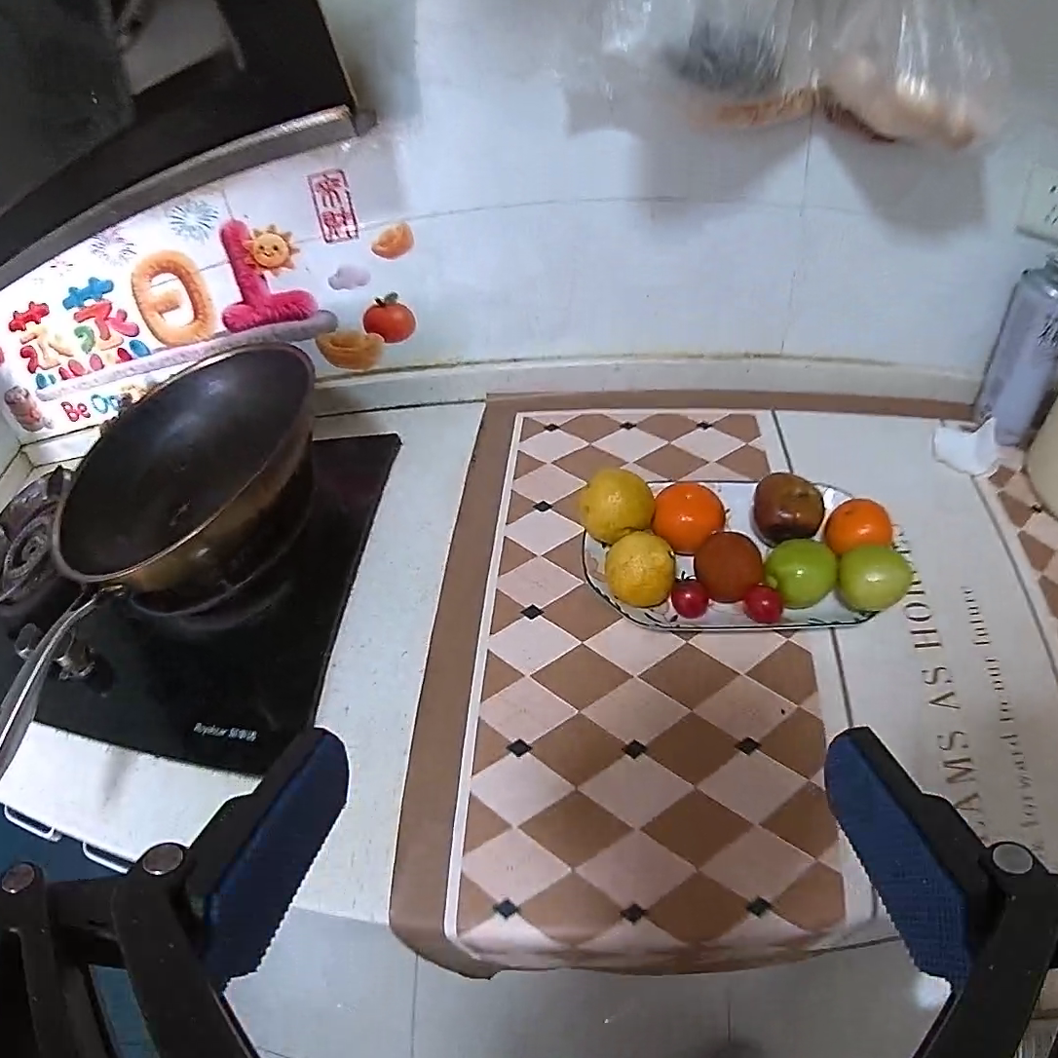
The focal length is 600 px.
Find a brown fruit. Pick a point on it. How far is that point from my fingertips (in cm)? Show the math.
Where the fingertips would meet: at (581, 713), depth ≈ 13.1 cm
Brown fruit: at (727, 562), depth ≈ 45.0 cm
Ahead = object depth − fingertip depth = 45.0 − 13.1 = 31.9 cm
Right of the fingertips ≈ 11.1 cm
Down from the fingertips ≈ -3.2 cm
Straight-line distance = √(ahead² + right² + down²) = √(31.9² + 11.1² + (-3.2)²) = 33.9 cm
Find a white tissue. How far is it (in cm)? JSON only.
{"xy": [970, 453], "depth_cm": 57.3}
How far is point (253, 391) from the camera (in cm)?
53.7
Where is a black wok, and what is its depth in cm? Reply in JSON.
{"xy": [180, 479], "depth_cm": 53.7}
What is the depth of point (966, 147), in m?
0.334
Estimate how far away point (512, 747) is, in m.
0.420
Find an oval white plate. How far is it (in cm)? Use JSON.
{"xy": [830, 611], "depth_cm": 45.9}
